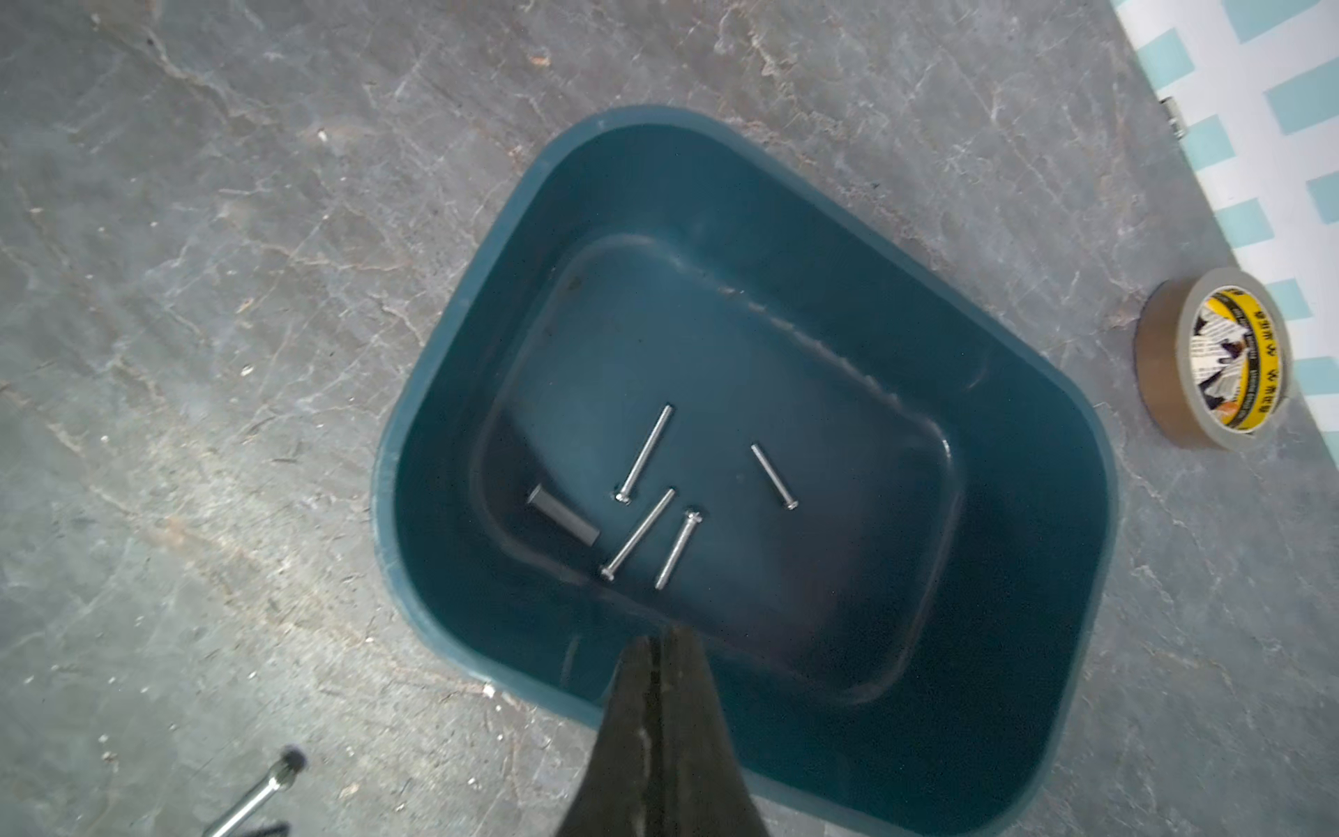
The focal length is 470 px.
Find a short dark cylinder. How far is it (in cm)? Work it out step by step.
Position in the image: (561, 515)
Opposite edges: (531, 491), (597, 538)
Span in the image = √((597 - 531)² + (538 - 491)²) = 81 px
True span ≈ 3.2 cm
Depth = focal length × true span / span in the image = 470 × 3.2 / 81 = 18.6 cm
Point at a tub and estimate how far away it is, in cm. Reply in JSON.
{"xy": [1031, 464], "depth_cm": 20.6}
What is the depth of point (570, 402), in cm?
19.4
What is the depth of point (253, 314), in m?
0.170
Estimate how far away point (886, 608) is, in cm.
22.8
